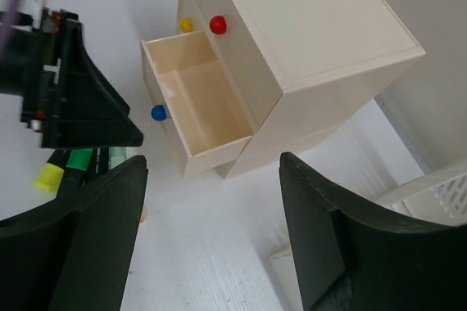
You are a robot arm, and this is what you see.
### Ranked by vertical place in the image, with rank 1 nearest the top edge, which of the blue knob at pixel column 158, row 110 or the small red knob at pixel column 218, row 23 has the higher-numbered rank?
The blue knob.

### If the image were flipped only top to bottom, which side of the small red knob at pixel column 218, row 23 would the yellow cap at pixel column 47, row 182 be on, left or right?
Left.

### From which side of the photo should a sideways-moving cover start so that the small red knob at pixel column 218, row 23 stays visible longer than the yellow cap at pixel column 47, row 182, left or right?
Left.

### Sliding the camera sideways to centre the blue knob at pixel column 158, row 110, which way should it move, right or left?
Left.

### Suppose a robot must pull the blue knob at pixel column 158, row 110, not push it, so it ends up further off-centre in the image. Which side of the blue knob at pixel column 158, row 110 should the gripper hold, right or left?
Left.

